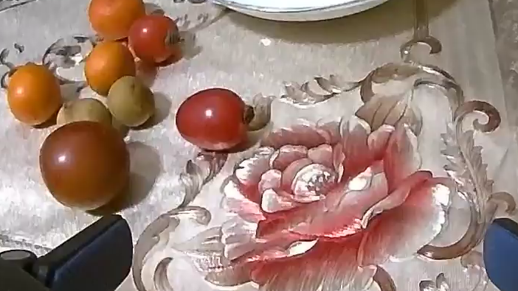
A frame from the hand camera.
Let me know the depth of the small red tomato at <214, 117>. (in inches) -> About 9.8 inches from the camera.
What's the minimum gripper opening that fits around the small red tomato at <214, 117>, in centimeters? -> My estimate is 3.6 centimeters.
